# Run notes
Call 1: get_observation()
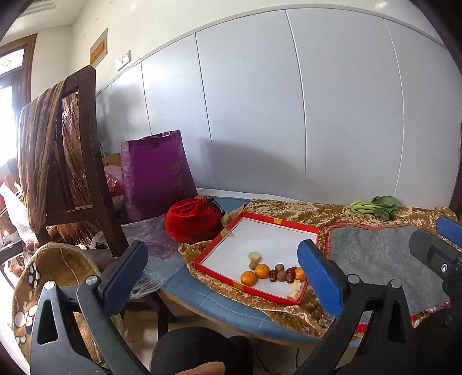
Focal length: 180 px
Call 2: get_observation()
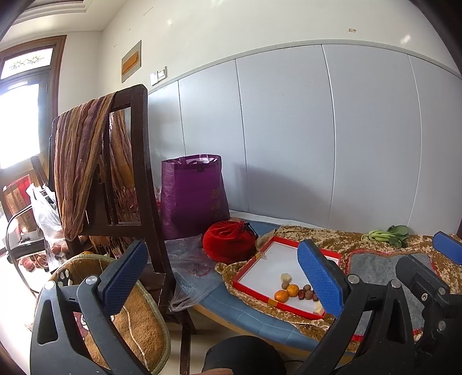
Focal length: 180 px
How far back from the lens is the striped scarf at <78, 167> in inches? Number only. 14.2
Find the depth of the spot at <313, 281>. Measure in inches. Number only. 3.2
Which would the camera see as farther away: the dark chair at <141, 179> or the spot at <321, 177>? spot at <321, 177>
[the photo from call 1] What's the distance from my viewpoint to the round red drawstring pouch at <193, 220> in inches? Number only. 19.4
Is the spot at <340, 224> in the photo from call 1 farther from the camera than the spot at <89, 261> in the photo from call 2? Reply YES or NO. YES
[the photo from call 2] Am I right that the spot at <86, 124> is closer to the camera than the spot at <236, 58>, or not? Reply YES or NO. YES
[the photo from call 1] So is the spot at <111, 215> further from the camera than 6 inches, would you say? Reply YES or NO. YES
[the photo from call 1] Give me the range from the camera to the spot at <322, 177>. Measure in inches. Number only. 22.8
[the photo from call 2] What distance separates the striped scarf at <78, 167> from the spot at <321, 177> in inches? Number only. 32.2
